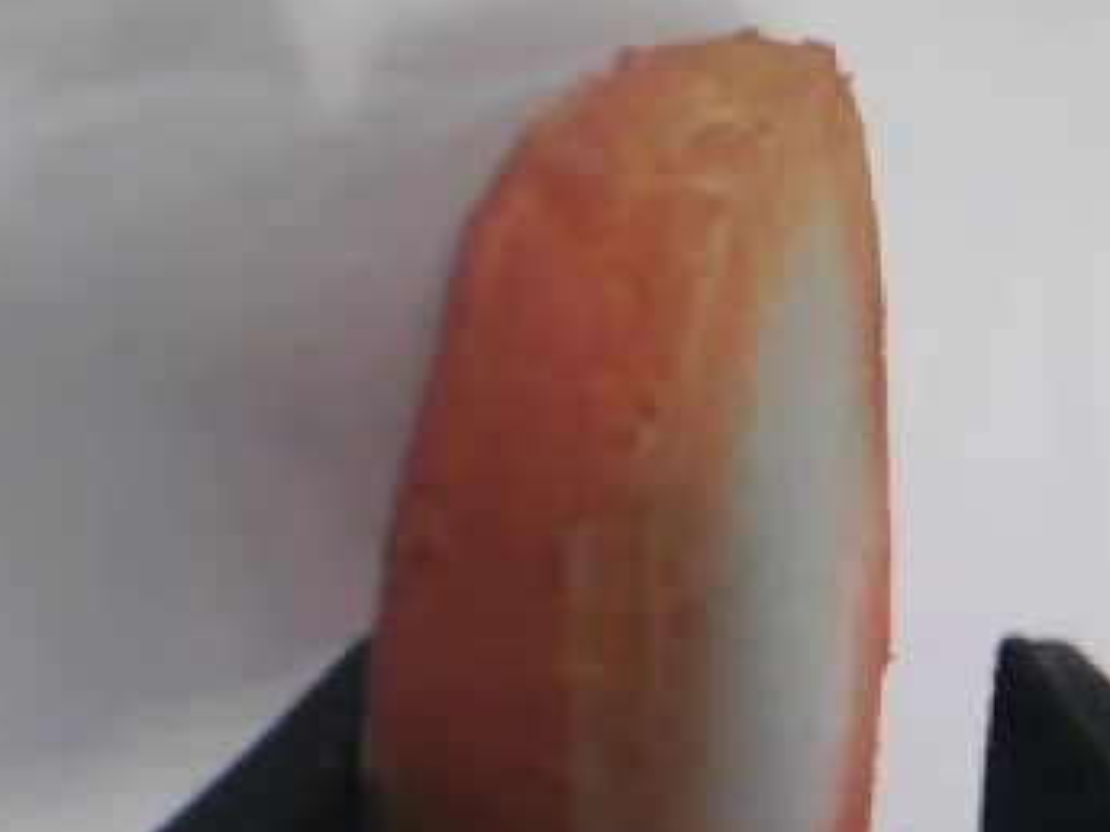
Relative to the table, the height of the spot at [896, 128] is zero centimetres.
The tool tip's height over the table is five centimetres.
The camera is fourteen centimetres above the table.
